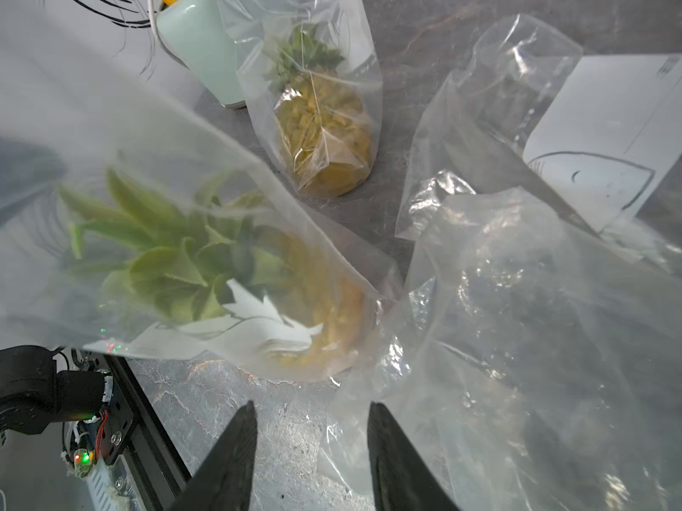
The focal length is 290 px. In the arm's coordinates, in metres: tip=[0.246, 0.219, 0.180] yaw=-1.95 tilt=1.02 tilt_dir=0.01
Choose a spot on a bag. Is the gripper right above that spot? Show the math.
Bag: at (310, 77)
Where the gripper would land: (427, 407)
Offset right in the picture ≈ -0.038 m
Offset up in the picture ≈ 0.256 m
Picture right, in the arm's axes = (cos(yaw), sin(yaw)) = (cos(-1.95), sin(-1.95)) = (-0.370, -0.929)
Picture up, in the arm's axes = (-sin(yaw), cos(yaw)) = (0.929, -0.370)
Move = offset right × picture right + offset up × picture up = -0.038 × (-0.370, -0.929) + 0.256 × (0.929, -0.370) = (0.252, -0.059) m
Goal = tip + move = (0.246, 0.219) + (0.252, -0.059) = (0.498, 0.160) m
Length of the move = √(0.252² + (-0.059)²) = 0.259 m
Lined up (within 0.02 m)? 0.259 ≥ 0.02, so no
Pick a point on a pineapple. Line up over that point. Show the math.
Pineapple: at (324, 121)
Where the gripper would land: (427, 407)
Offset right in the picture ≈ -0.033 m
Offset up in the picture ≈ 0.215 m
Picture right, in the arm's axes = (cos(yaw), sin(yaw)) = (cos(-1.95), sin(-1.95)) = (-0.370, -0.929)
Picture up, in the arm's axes = (-sin(yaw), cos(yaw)) = (0.929, -0.370)
Move = offset right × picture right + offset up × picture up = -0.033 × (-0.370, -0.929) + 0.215 × (0.929, -0.370) = (0.212, -0.049) m
Goal = tip + move = (0.246, 0.219) + (0.212, -0.049) = (0.458, 0.170) m
Length of the move = √(0.212² + (-0.049)²) = 0.218 m
Lined up already (within 0.02 m)? 0.218 ≥ 0.02, so no
